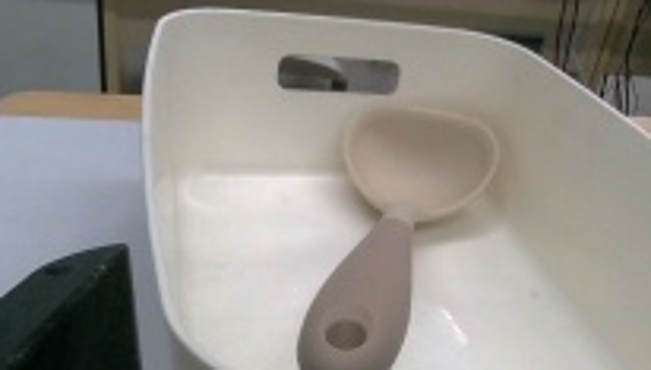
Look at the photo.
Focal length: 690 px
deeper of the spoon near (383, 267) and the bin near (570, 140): the bin
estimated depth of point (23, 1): 52 inches
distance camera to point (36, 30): 53 inches
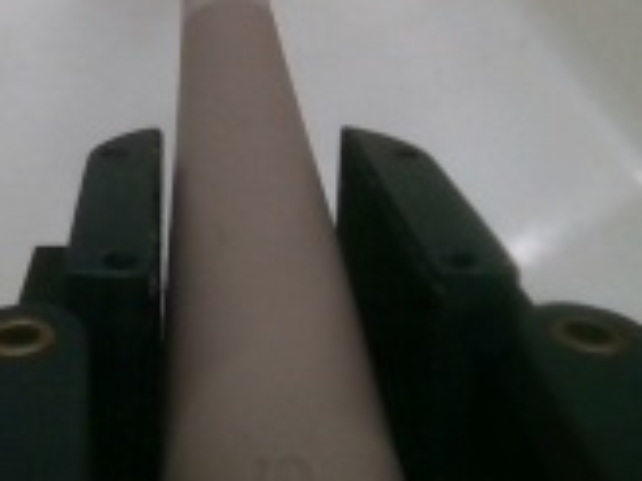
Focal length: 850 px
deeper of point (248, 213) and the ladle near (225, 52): the ladle near (225, 52)
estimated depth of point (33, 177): 9 inches
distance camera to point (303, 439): 3 inches
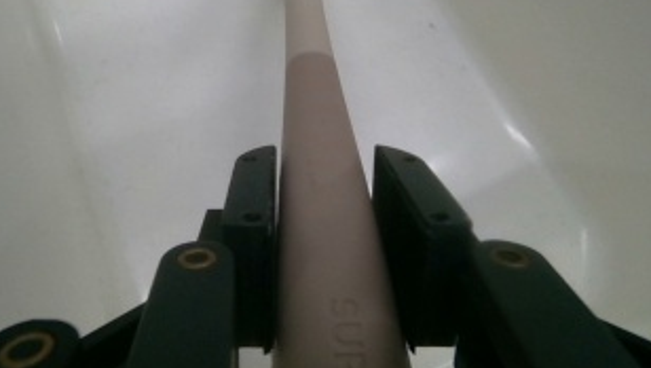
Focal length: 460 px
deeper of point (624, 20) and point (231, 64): point (231, 64)
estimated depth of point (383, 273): 3 inches
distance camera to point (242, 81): 8 inches
